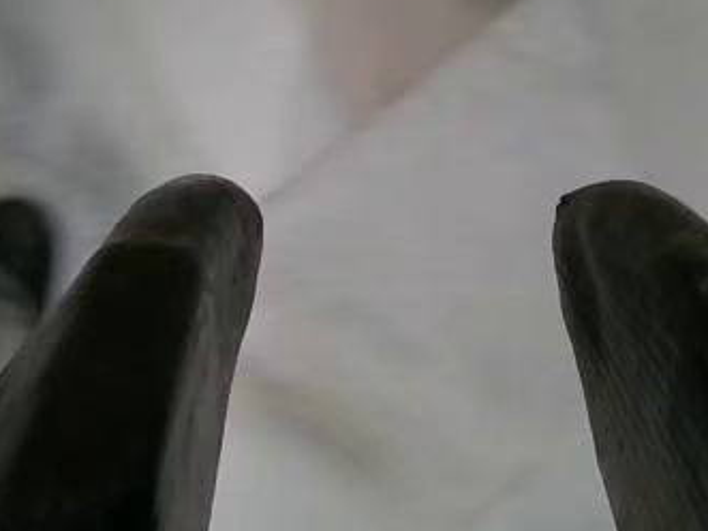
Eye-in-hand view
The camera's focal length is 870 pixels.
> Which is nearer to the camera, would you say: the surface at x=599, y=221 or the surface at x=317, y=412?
The surface at x=599, y=221
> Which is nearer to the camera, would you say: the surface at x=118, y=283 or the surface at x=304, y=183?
The surface at x=118, y=283
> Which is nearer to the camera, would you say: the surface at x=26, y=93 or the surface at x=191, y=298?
The surface at x=191, y=298
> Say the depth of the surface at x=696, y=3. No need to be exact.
30 inches
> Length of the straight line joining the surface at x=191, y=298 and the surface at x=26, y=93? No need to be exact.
23 inches
